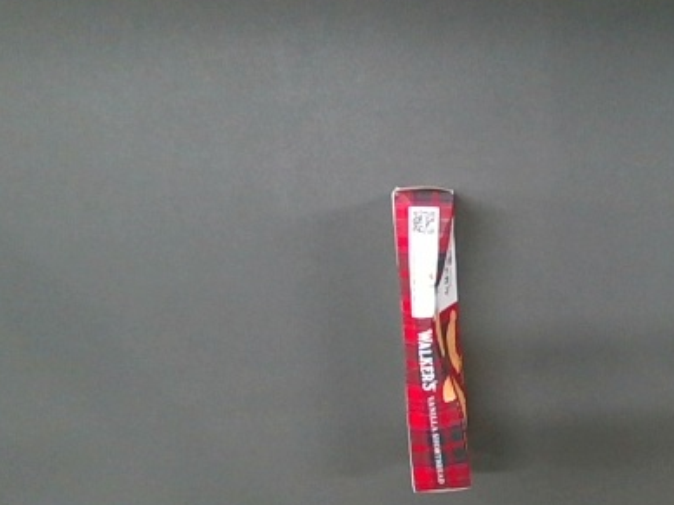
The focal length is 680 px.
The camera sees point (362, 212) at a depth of 0.55 m.
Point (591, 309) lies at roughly 0.52 m from the camera.
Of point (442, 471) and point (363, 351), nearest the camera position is point (442, 471).
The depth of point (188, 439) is 0.58 m.
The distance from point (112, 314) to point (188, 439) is 0.12 m.
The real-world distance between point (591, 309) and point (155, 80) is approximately 0.39 m.
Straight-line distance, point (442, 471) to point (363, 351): 0.13 m.
